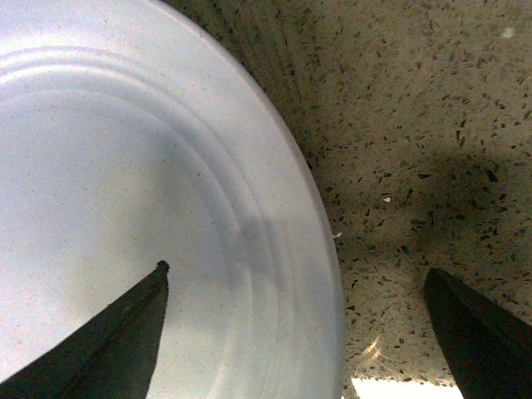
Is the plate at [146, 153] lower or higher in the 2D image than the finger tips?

Higher

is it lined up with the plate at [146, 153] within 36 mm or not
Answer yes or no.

No

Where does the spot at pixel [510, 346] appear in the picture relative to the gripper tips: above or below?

Below

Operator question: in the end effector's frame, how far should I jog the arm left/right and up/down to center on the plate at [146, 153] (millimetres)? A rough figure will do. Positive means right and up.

(-51, 26)

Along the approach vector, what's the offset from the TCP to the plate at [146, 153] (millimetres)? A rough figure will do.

36

